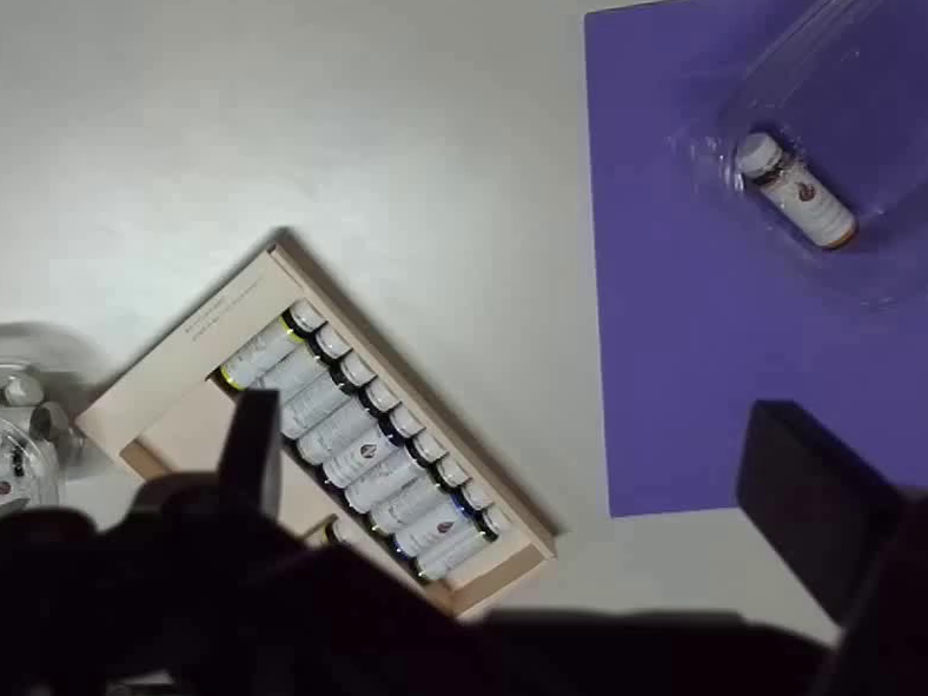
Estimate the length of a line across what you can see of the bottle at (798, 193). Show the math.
Real size ~ 8.6 cm
Edges: (743, 140), (849, 241)
Size in pixels = sqrt((849 - 743)**2 + (241 - 140)**2) = 146 px
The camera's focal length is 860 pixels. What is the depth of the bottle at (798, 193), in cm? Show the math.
Distance = focal length * real size / size in pixels = 860 * 8.6 / 146 = 50.7 cm
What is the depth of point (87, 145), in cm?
51.9
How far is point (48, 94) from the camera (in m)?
0.509
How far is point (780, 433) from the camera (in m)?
0.147
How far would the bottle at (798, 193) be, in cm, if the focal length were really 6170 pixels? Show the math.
Distance = focal length * real size / size in pixels = 6170 * 8.6 / 146 = 363.4 cm
